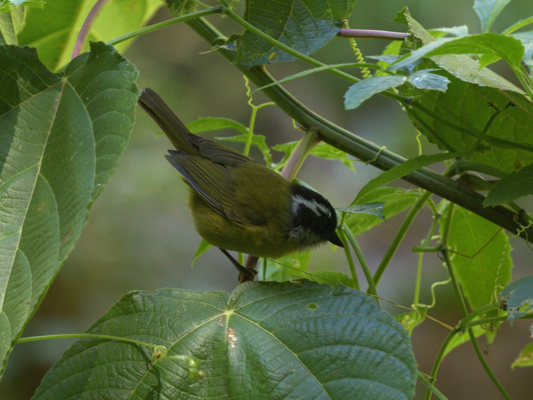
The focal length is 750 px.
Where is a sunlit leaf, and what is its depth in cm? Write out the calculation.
Location: (479, 256)
Edges: (466, 210), (490, 302)
Apparent span = sqrt((490 - 466)^2 + (302 - 210)^2) = 95 px
Actual span: about 7.4 cm
Depth = focal length * actual span / apparent span = 750 * 7.4 / 95 = 58.4 cm
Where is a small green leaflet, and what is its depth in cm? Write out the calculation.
Location: (406, 170)
Edges: (354, 200), (468, 151)
Apparent span = sqrt((468 - 354)^2 + (200 - 151)^2) = 124 px
Actual span: about 7.4 cm
Depth = focal length * actual span / apparent span = 750 * 7.4 / 124 = 44.8 cm
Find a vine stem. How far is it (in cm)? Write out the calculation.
Location: (85, 335)
Edges: (17, 338), (159, 345)
Apparent span = sqrt((159 - 17)^2 + (345 - 338)^2) = 142 px
Actual span: about 8.1 cm
Depth = focal length * actual span / apparent span = 750 * 8.1 / 142 = 42.8 cm
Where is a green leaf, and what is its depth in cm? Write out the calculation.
Location: (467, 48)
Edges: (388, 67), (523, 46)
Apparent span = sqrt((523 - 388)^2 + (67 - 46)^2) = 137 px
Actual span: about 7.2 cm
Depth = focal length * actual span / apparent span = 750 * 7.2 / 137 = 39.4 cm
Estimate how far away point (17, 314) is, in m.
0.394
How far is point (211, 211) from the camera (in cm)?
72.1
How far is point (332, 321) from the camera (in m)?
0.446
